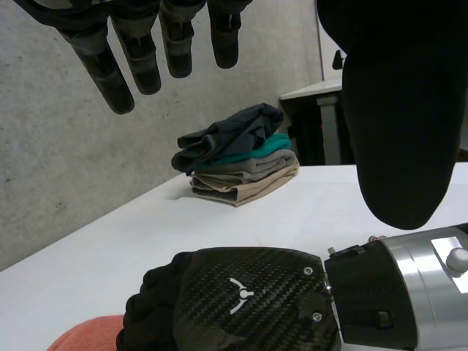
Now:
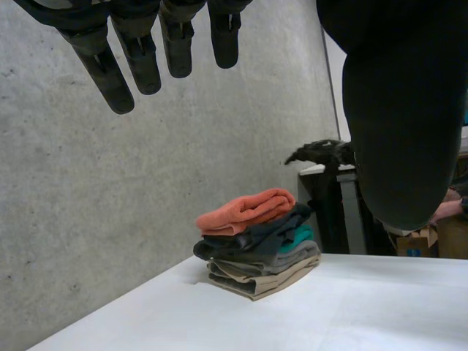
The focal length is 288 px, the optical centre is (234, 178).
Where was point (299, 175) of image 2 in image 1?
[280, 100]
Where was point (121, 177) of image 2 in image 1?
[94, 94]
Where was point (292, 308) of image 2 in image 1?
[271, 210]
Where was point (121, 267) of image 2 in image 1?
[105, 186]
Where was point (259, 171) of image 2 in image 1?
[239, 94]
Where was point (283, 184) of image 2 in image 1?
hidden
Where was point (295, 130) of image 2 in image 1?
[276, 51]
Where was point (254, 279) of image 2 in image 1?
[235, 187]
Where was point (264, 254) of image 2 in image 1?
[242, 161]
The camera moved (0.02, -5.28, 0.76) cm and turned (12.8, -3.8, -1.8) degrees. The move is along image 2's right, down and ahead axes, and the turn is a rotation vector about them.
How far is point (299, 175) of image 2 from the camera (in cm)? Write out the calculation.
Same point in image 1: (280, 100)
Lens distortion: small
Without the rotation = (280, 100) rotated by (-12.8, 3.8, 1.8) degrees = (299, 167)
Parallax in y = 167 − 175 = -8 px, too small to triangulate
Depth ≈ 184.4 cm
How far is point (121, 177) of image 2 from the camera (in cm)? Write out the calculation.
Same point in image 1: (94, 94)
Lens distortion: small
Without the rotation = (94, 94) rotated by (-12.8, 3.8, 1.8) degrees = (123, 158)
Parallax in y = 158 − 177 = -19 px
Pixels from centre = 158 − 178 = -20 px
Depth = (focal length × move down − pixels from centre × move ahead) / parallax = (288 × (-5.28) − (-20) × 0.76) / (-19) = (-1520.64 − (-15.2)) / (-19) = -1505.44 / (-19) = 79.2 cm
